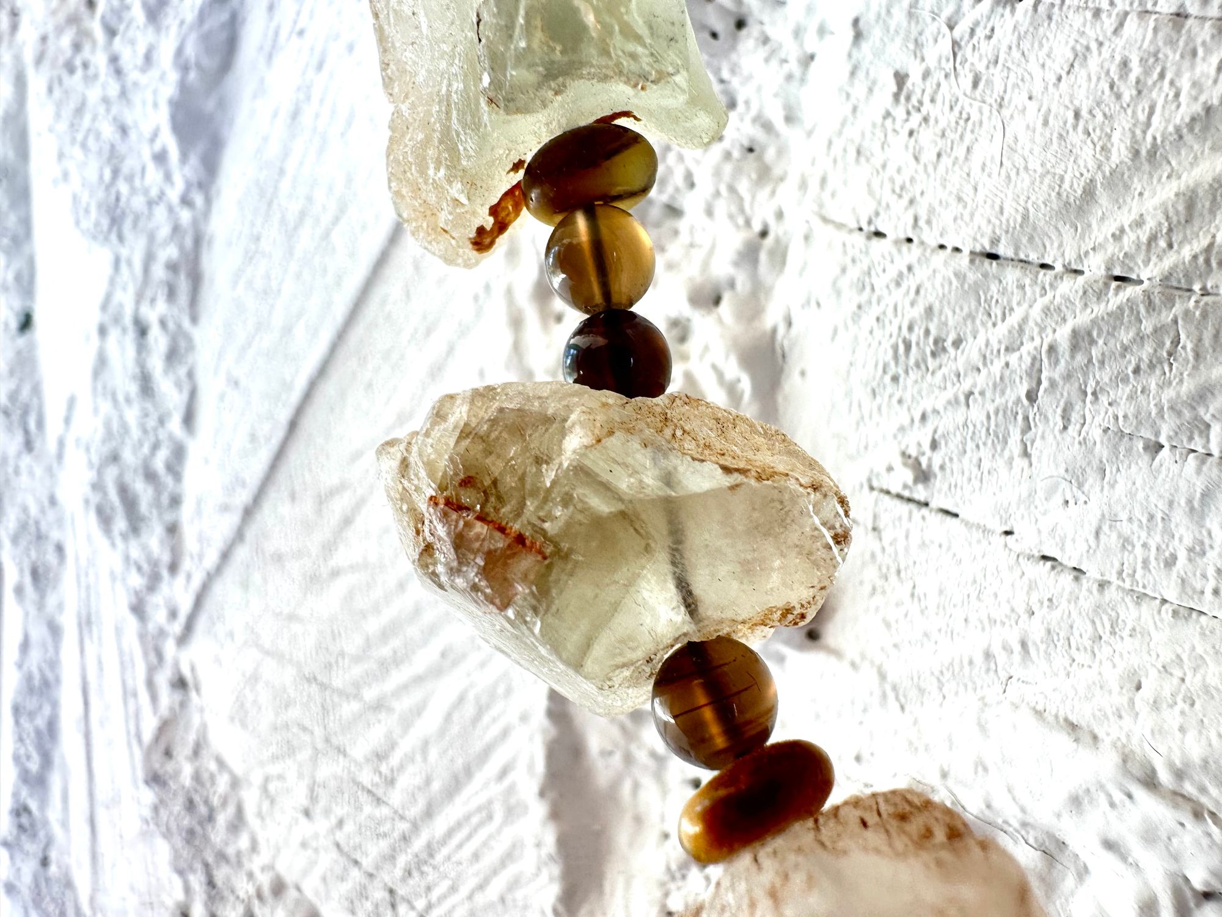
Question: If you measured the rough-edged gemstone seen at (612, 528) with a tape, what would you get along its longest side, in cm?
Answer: 2.5 centimeters

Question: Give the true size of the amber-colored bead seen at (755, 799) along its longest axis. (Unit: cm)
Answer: 1.0 centimeters

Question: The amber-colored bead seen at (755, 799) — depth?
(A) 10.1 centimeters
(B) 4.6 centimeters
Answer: (A)

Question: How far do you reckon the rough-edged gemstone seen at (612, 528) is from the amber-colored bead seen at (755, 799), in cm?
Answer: 1.9 centimeters

